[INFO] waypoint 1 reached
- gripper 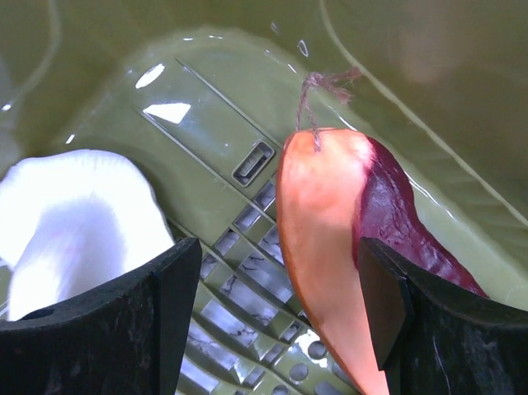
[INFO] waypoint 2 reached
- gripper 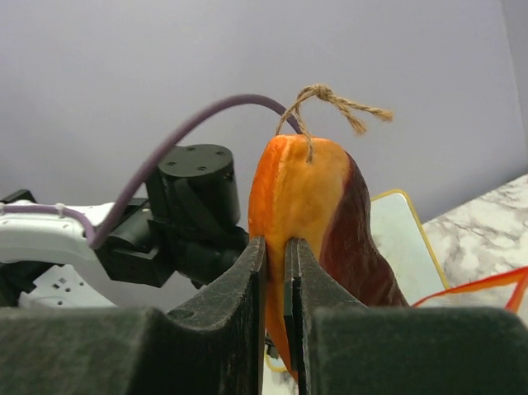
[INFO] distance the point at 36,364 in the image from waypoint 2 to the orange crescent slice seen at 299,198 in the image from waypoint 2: 4.3 inches
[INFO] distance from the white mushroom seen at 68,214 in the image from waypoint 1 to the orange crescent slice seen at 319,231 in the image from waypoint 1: 4.2 inches
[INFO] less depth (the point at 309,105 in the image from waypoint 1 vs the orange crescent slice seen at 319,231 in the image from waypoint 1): the orange crescent slice seen at 319,231 in the image from waypoint 1
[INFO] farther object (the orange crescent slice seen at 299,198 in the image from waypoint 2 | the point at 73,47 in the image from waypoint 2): the point at 73,47 in the image from waypoint 2
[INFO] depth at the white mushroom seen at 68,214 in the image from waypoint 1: 6.3 inches
